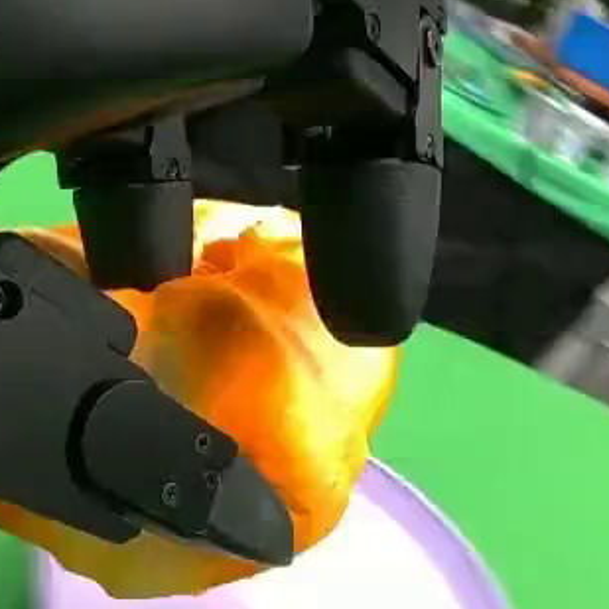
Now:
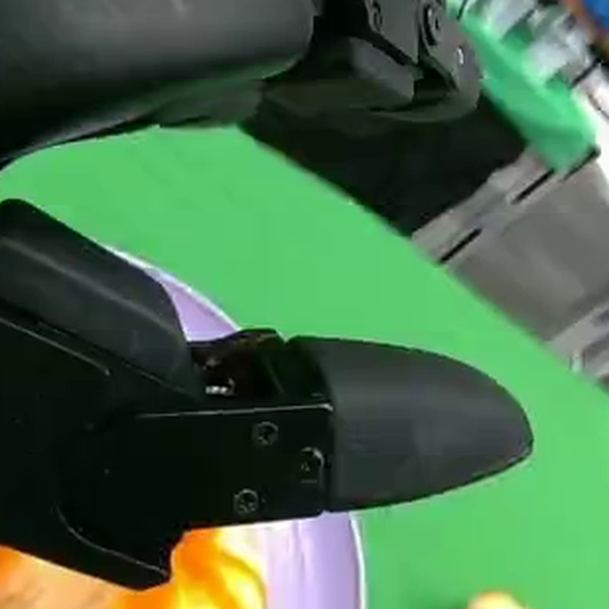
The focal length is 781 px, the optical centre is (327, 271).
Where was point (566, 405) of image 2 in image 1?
out of view
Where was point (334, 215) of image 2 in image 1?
[448, 353]
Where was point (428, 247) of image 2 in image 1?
[558, 375]
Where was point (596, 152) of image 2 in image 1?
out of view
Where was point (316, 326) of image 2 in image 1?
[448, 453]
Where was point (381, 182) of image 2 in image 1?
[496, 321]
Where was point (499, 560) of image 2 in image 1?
out of view
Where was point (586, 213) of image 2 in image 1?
out of view
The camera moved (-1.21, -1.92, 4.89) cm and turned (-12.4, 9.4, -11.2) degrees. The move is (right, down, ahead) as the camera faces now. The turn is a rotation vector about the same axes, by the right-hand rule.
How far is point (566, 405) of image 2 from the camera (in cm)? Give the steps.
Same point in image 1: out of view, so can't triangulate
Estimated depth ≈ 60.4 cm
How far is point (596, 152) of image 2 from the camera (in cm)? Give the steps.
Same point in image 1: out of view, so can't triangulate
Estimated depth ≈ 105.0 cm
